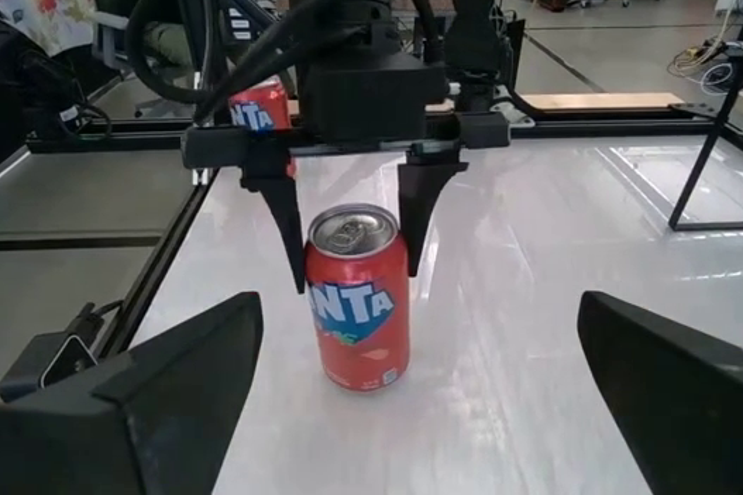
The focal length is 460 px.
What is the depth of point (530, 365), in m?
0.34
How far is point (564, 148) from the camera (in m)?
0.64
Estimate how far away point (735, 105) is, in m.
0.40
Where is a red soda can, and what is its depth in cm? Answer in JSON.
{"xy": [260, 105], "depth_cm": 49.8}
